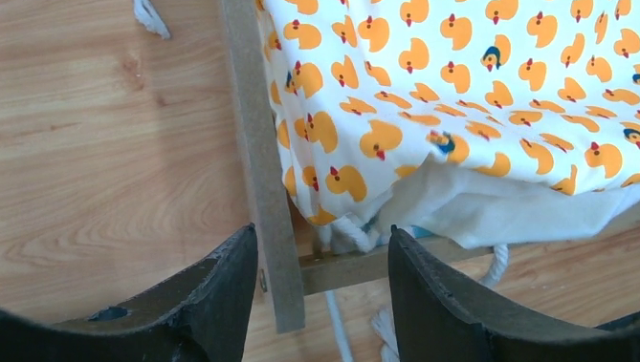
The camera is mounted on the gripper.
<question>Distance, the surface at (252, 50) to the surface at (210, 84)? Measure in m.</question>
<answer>0.164 metres</answer>
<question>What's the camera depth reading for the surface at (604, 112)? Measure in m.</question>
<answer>0.190 metres</answer>
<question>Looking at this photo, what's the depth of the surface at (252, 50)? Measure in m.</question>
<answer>0.170 metres</answer>
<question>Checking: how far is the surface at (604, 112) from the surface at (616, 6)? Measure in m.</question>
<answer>0.076 metres</answer>
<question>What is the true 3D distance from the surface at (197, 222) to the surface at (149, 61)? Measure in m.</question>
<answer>0.128 metres</answer>
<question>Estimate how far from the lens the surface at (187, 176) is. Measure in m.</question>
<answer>0.306 metres</answer>
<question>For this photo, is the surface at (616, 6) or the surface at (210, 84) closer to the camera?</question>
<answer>the surface at (616, 6)</answer>
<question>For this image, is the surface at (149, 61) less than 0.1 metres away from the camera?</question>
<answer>no</answer>
